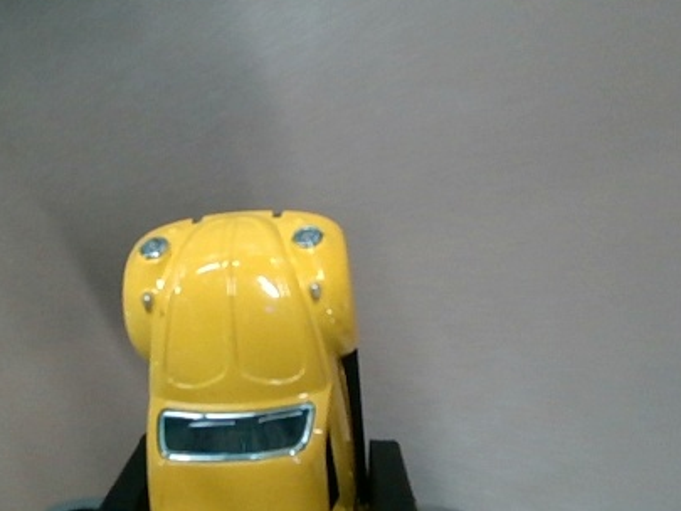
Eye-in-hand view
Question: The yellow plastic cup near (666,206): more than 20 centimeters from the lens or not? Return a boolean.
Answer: The camera can't see the yellow plastic cup from here.

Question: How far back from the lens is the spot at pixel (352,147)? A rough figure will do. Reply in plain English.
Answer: About 22 centimeters from the camera.

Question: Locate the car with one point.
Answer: (241,395)

